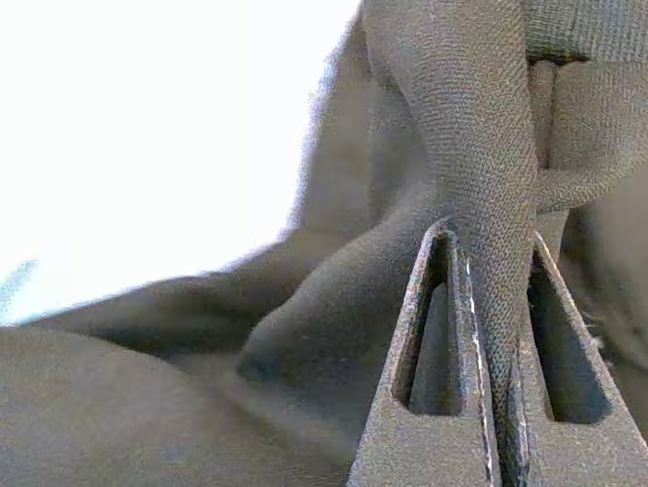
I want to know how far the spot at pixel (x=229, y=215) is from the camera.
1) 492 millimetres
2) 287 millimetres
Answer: 2) 287 millimetres
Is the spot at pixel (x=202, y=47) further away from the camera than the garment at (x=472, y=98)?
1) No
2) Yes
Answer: 2) Yes
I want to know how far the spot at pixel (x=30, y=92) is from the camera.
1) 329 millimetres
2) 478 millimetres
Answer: 1) 329 millimetres
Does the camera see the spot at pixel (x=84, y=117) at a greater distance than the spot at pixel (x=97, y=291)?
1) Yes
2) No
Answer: 1) Yes
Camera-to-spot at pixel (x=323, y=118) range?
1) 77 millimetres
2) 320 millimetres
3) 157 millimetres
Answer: 2) 320 millimetres
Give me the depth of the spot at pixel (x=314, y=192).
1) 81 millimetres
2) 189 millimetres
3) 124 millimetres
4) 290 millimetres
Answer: 4) 290 millimetres
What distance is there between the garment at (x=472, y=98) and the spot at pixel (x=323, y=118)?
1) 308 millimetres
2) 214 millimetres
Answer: 2) 214 millimetres
